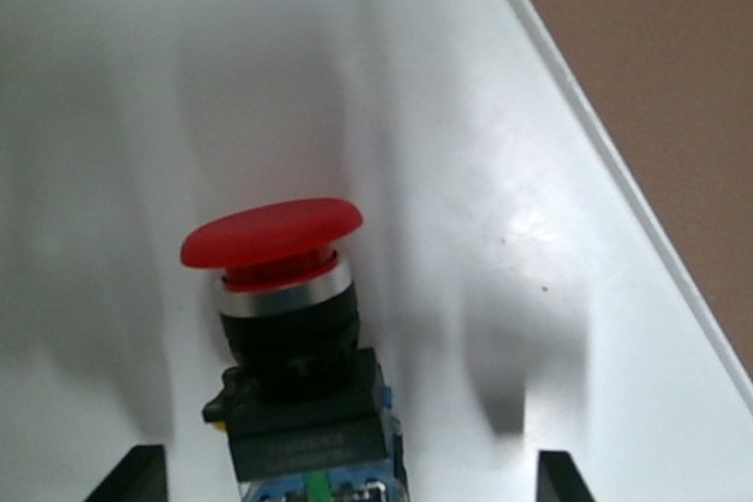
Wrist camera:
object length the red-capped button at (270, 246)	36 mm
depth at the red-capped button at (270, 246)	133 mm
